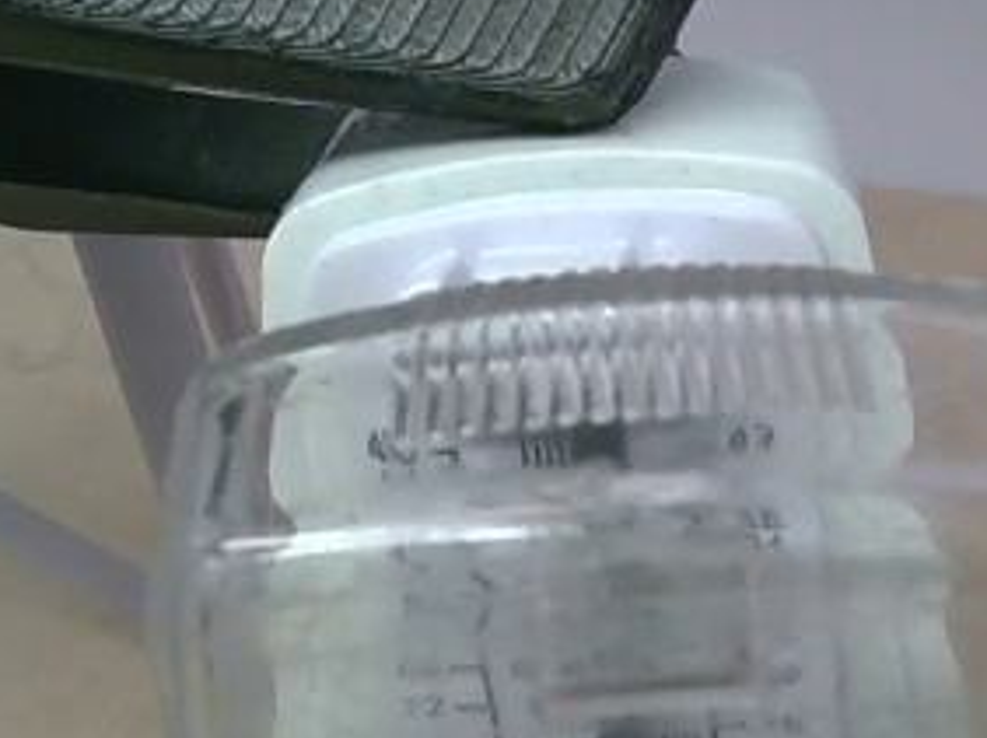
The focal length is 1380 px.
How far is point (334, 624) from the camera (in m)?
0.077
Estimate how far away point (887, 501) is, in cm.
7.7
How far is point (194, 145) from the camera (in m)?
0.122
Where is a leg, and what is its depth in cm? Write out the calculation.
Pixel: (141, 285)
Edges: (112, 358), (199, 332)
Size in pixels = sqrt((199 - 112)**2 + (358 - 332)**2) = 91 px
Real size ~ 1.8 cm
Distance from the camera = focal length * real size / size in pixels = 1380 * 1.8 / 91 = 27.3 cm
